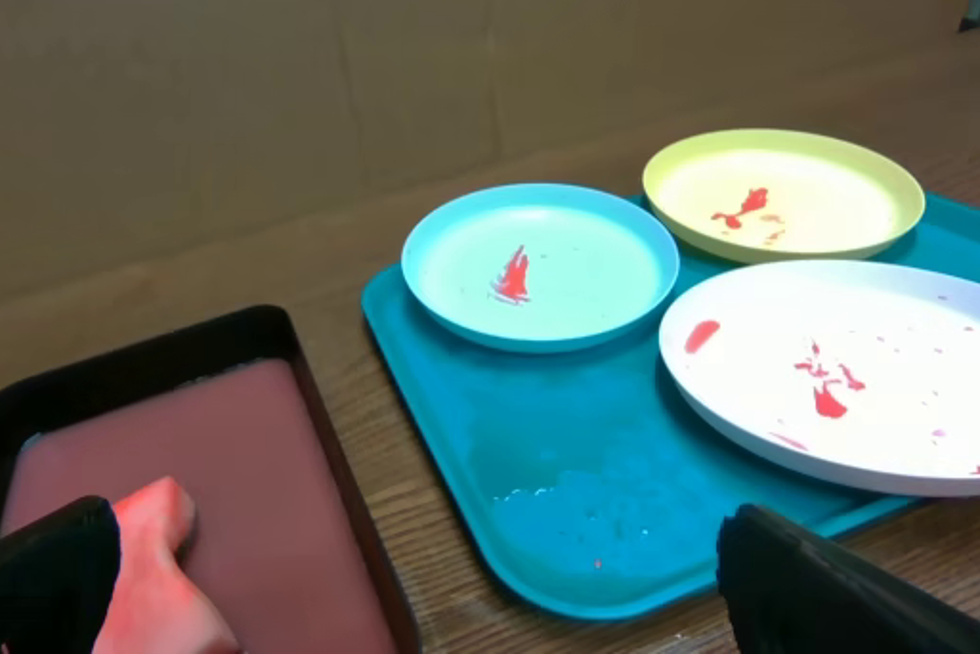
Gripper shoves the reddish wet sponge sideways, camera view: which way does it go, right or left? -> left
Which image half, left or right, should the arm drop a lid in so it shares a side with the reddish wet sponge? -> left
